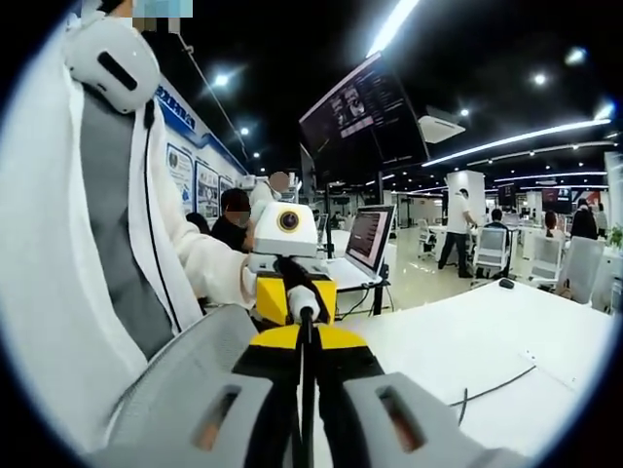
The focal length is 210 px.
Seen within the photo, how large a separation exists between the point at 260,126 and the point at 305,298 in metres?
3.79

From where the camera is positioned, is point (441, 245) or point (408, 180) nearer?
point (441, 245)

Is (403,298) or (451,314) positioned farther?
(403,298)

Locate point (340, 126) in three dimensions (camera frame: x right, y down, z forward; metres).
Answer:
(0.105, -0.401, 0.676)

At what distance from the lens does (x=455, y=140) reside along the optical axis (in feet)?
10.83

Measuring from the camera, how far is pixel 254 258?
220 mm

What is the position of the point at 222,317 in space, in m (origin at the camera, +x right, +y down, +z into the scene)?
(-0.142, 0.131, 0.287)

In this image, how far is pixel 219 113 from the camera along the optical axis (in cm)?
250.3

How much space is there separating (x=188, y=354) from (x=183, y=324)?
2.11 inches

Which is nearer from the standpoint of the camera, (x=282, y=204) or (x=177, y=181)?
(x=282, y=204)

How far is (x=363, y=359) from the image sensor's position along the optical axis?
69 mm

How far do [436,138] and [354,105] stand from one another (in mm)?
3403

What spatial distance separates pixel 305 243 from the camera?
244 mm

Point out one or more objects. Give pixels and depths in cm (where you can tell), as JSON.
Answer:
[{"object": "gland", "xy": [303, 301], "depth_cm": 12.9}, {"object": "cable", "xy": [307, 343]}]

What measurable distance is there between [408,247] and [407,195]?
59.62 inches

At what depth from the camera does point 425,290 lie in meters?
2.60

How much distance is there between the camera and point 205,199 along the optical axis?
2457mm

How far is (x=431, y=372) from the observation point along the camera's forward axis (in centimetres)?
33.6
